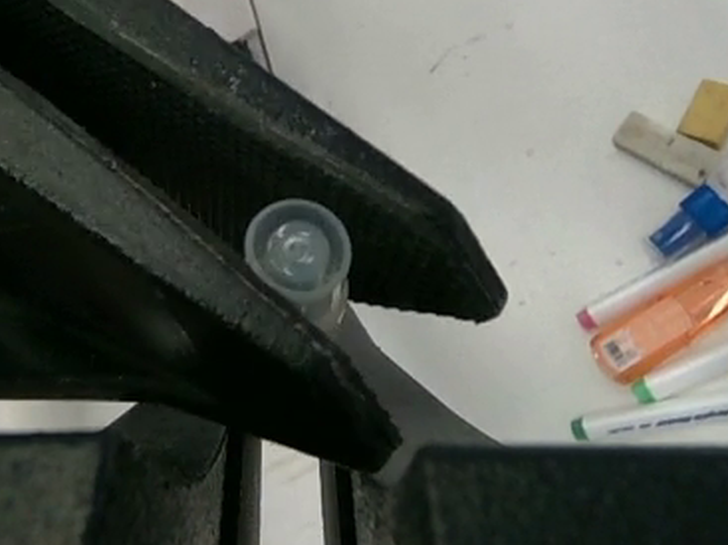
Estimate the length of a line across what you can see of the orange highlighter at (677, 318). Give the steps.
Physical size ~ 2.4 cm
Opposite edges: (662, 294), (691, 339)
Apparent size = sqrt((691 - 662)**2 + (339 - 294)**2) = 54 px
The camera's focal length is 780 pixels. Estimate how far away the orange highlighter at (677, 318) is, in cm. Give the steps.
Distance from the camera = focal length * physical size / apparent size = 780 * 2.4 / 54 = 34.7 cm
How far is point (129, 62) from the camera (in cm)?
7.1
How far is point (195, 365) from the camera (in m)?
0.071
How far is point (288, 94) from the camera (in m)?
0.069
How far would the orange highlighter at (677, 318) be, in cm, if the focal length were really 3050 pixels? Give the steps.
Distance from the camera = focal length * physical size / apparent size = 3050 * 2.4 / 54 = 135.6 cm
